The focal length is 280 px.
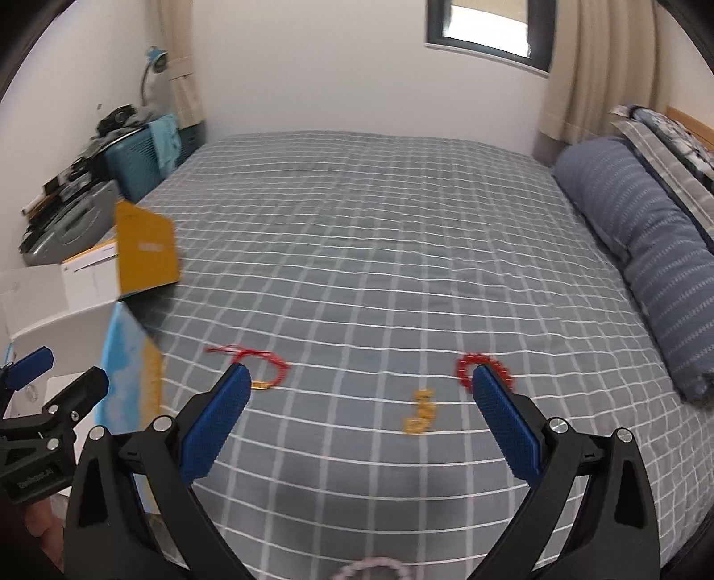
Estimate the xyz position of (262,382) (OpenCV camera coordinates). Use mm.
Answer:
(-124, 111, 304)

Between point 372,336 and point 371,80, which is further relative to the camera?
point 371,80

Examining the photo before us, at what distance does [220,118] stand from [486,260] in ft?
4.081

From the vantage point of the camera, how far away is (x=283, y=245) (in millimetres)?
523

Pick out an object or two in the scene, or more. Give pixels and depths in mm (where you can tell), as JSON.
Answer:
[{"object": "checked bedspread", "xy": [379, 249], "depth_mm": 517}, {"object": "pale bead ring", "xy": [371, 569]}]

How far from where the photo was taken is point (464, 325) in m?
0.383

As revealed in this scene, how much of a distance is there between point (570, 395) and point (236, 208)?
2.651 ft

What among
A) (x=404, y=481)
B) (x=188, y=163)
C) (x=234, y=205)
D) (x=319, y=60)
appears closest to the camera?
(x=404, y=481)

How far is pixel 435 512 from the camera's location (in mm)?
201

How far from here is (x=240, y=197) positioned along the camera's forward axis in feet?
2.269

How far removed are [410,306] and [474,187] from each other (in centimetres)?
53.0

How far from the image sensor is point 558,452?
5.3 centimetres

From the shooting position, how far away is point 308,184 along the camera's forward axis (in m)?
0.728

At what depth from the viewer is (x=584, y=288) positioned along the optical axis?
44.9cm

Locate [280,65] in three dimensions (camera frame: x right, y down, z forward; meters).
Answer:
(-0.332, -0.898, 0.781)

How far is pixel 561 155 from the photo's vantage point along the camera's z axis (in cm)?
70.4

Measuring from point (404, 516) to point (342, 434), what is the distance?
0.112m

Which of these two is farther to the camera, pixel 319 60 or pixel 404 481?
pixel 319 60
